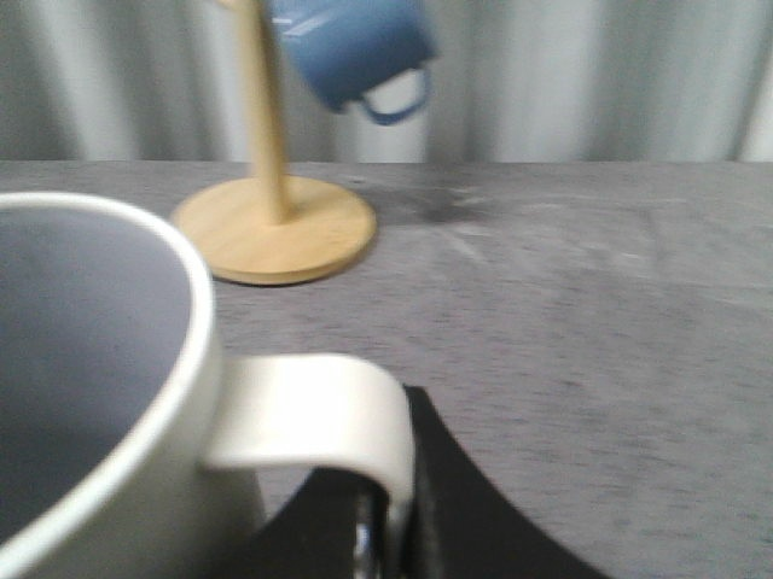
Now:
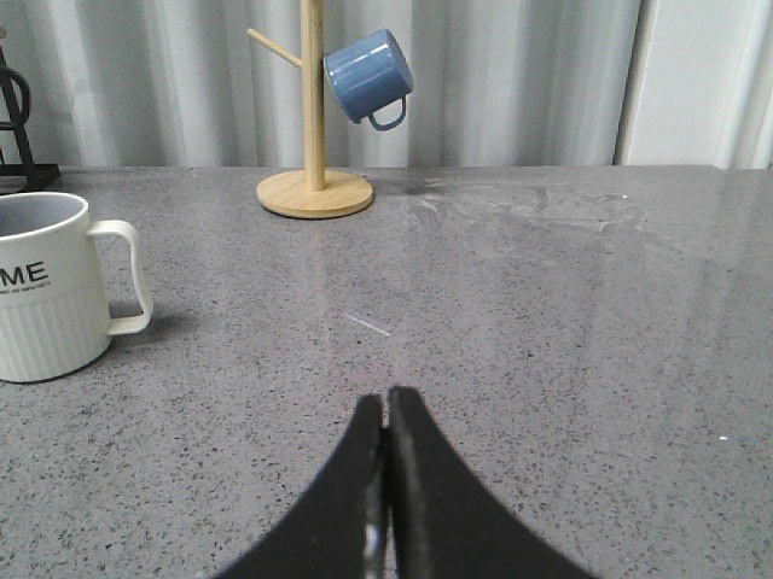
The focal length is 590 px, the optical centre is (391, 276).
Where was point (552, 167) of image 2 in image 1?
[646, 163]
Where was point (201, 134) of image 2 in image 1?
[103, 109]
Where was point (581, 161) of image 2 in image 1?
[685, 152]
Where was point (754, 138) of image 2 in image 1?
out of view
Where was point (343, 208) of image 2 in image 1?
[321, 265]
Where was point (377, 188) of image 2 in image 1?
[378, 210]
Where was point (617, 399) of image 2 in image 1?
out of view
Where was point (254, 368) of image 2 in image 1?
out of view
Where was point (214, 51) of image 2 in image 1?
out of view
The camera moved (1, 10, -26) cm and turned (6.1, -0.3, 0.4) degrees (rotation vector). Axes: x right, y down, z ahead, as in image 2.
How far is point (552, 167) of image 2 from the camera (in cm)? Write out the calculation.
Same point in image 1: (646, 163)
Lens distortion: small
Corrected for the turn = (646, 163) rotated by (-6.1, 0.3, -0.4) degrees = (645, 225)
Disparity in x = 645 − 552 = 93 px
Pixels from centre = 645 − 391 = 254 px
Depth = (focal length × move right − pixels from centre × move ahead) ÷ disparity = (590 × 1 − 254 × (-26)) ÷ 93 = (590 − (-6604)) ÷ 93 = 7194 ÷ 93 = 77.4 cm
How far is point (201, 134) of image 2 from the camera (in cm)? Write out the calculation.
Same point in image 1: (103, 109)
Lens distortion: small
Corrected for the turn = (103, 109) rotated by (-6.1, 0.3, -0.4) degrees = (113, 177)
Disparity in x = 113 − 201 = -88 px
Pixels from centre = 113 − 391 = -278 px
Depth = (focal length × move right − pixels from centre × move ahead) ÷ disparity = (590 × 1 − (-278) × (-26)) ÷ (-88) = (590 − 7228) ÷ (-88) = -6638 ÷ (-88) = 75.4 cm
